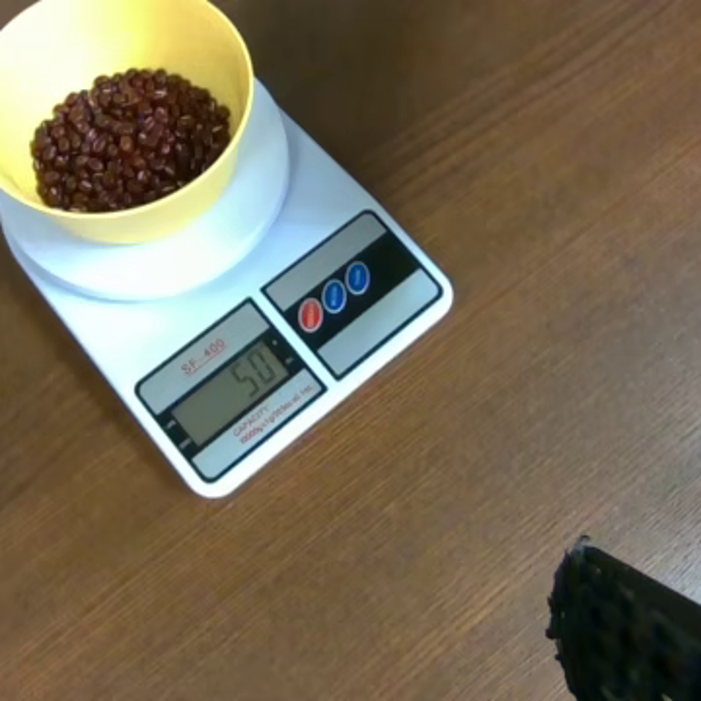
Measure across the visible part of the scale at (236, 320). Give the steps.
Actual size: about 15.2 cm
Edges: (93, 359), (336, 161)
Size in the image = sqrt((336 - 93)^2 + (359 - 161)^2) = 313 px
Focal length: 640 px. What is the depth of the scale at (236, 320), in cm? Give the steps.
Depth = focal length * actual size / size in the image = 640 * 15.2 / 313 = 31.1 cm
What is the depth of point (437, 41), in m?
0.366
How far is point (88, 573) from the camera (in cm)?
27.8
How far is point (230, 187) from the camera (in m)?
0.293
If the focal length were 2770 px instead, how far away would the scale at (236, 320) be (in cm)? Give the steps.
Depth = focal length * actual size / size in the image = 2770 * 15.2 / 313 = 134.5 cm
